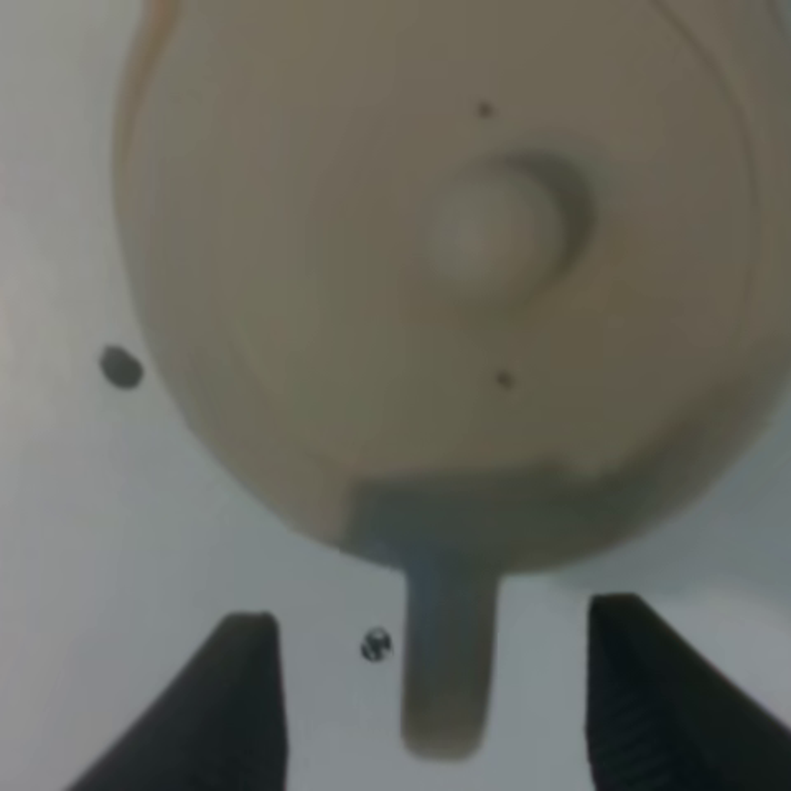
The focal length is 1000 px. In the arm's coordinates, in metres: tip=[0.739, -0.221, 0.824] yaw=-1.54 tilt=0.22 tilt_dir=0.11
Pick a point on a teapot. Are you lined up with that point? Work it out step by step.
Teapot: at (460, 248)
Spot straight below the gripper: (402, 490)
Error right in the picture ≈ 0.009 m
Error up in the picture ≈ 0.046 m
Picture right, in the arm's axes = (cos(yaw), sin(yaw)) = (cos(-1.54), sin(-1.54)) = (0.031, -1.000)
Picture up, in the arm's axes = (-sin(yaw), cos(yaw)) = (1.000, 0.031)
Move = error right × picture right + error up × picture up = 0.009 × (0.031, -1.000) + 0.046 × (1.000, 0.031) = (0.046, -0.008) m
Goal = tip + move = (0.739, -0.221) + (0.046, -0.008) = (0.785, -0.229) m
Distance to move = √(0.046² + (-0.008)²) = 0.047 m
Lined up (within 0.02 m)? 0.047 ≥ 0.02, so no
